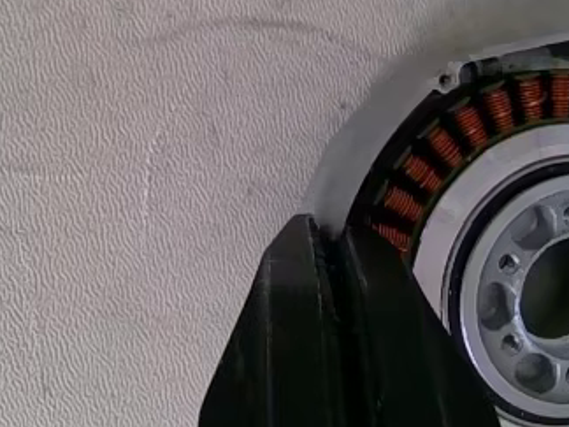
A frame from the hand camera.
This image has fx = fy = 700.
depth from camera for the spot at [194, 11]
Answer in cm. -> Approx. 11.8 cm
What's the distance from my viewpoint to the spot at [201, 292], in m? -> Approx. 0.127 m
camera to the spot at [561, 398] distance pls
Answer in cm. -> Approx. 11.1 cm
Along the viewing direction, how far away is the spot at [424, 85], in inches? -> Approx. 4.1 in
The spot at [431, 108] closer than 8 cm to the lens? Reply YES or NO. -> NO
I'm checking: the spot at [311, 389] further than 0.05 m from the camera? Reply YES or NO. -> YES
